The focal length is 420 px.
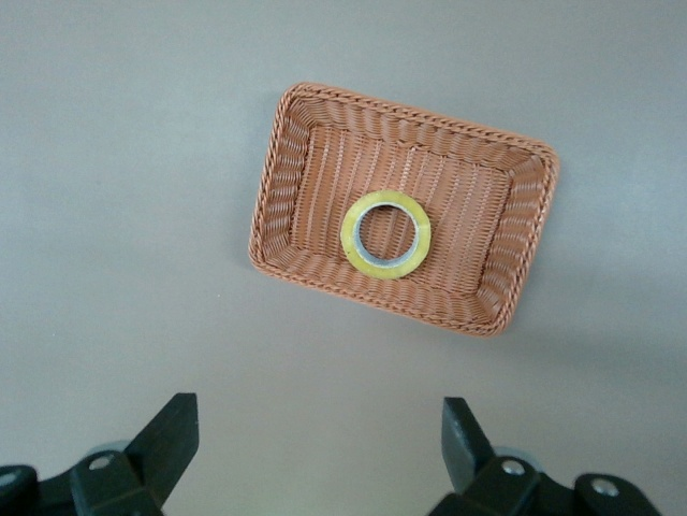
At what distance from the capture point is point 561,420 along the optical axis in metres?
0.580

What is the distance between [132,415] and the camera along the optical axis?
2.194 feet

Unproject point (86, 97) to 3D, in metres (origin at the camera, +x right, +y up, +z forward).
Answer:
(-0.377, 0.239, 0.596)

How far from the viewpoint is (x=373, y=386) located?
0.609 meters

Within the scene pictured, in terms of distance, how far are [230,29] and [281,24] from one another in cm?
7.2

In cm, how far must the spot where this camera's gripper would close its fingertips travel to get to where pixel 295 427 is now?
51.2

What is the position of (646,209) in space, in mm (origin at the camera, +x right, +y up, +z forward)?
(382, 68, 525)

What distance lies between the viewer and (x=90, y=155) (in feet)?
1.999

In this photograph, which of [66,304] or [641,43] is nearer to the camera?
[641,43]

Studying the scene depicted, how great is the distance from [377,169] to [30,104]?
52.1 centimetres

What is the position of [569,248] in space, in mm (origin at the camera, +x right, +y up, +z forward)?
(293, 18, 545)

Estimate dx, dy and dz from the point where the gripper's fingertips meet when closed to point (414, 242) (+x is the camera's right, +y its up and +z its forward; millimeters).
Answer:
(100, 89, 383)

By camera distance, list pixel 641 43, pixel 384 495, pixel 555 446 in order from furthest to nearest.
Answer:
pixel 384 495 → pixel 555 446 → pixel 641 43

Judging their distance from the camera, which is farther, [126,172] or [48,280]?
[48,280]

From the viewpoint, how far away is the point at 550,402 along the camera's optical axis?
57.8 centimetres

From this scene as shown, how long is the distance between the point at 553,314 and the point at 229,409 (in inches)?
19.52

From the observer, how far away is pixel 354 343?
604 mm

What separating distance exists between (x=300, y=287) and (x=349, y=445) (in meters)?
0.253

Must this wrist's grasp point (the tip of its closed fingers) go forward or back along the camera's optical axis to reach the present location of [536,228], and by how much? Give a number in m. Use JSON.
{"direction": "forward", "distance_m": 0.322}

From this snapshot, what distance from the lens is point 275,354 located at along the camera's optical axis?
622mm

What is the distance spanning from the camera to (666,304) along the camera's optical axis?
1.772 ft

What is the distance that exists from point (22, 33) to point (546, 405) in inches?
35.98

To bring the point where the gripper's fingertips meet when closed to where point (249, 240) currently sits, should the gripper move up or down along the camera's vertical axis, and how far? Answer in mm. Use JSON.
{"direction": "up", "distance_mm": 91}

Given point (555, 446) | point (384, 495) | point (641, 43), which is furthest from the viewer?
point (384, 495)

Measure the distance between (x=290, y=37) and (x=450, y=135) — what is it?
251 millimetres

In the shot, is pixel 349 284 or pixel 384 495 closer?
pixel 349 284

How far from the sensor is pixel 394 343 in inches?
23.46
